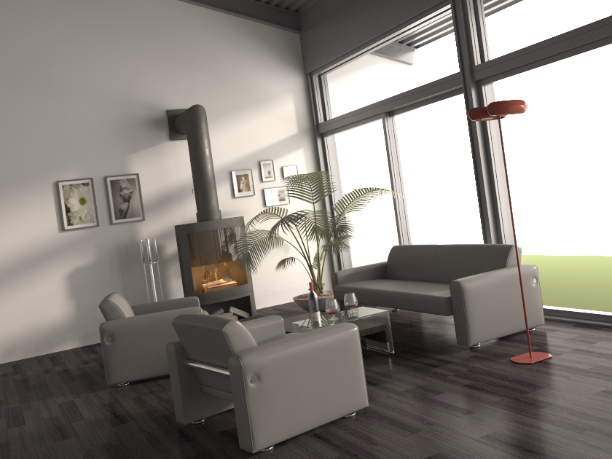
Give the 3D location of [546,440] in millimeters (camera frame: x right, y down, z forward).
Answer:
(1156, 1011, 3108)

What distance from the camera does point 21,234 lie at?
24.0 ft

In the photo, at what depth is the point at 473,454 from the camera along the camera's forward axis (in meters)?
3.08

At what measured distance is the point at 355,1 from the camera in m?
7.54

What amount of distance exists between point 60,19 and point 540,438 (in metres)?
6.87

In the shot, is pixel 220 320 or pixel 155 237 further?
pixel 155 237

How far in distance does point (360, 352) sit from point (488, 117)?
1874 mm

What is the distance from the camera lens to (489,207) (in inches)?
239

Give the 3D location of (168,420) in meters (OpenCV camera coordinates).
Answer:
(-0.89, 1.24, 4.28)

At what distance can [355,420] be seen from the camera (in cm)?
377

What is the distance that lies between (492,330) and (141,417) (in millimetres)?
2669

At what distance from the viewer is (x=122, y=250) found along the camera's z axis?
7.78 metres

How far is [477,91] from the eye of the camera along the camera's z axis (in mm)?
6054

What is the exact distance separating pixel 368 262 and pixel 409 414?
559cm

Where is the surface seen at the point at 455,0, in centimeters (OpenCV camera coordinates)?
(143, -219, 606)

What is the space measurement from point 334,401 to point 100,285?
15.5ft

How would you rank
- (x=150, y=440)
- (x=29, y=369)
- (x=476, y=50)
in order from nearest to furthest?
(x=150, y=440)
(x=476, y=50)
(x=29, y=369)

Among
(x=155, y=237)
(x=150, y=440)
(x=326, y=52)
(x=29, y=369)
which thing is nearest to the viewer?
(x=150, y=440)

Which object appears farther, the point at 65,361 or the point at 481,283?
the point at 65,361

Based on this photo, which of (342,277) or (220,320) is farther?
(342,277)

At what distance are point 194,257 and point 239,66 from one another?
106 inches

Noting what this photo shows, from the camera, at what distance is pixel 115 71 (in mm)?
7791

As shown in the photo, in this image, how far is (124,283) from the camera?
25.5ft
